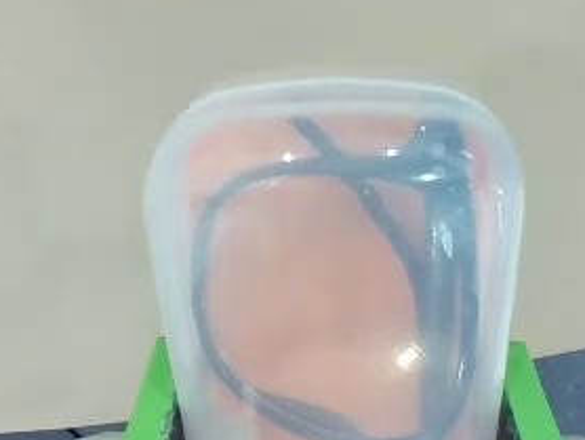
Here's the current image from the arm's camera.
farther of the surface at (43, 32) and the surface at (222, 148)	the surface at (43, 32)
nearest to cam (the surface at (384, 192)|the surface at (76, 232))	the surface at (384, 192)
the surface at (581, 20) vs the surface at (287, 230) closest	the surface at (287, 230)
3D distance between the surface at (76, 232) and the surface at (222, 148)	10.5 in
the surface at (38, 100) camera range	13.2 in
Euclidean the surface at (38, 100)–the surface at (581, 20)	10.1 in
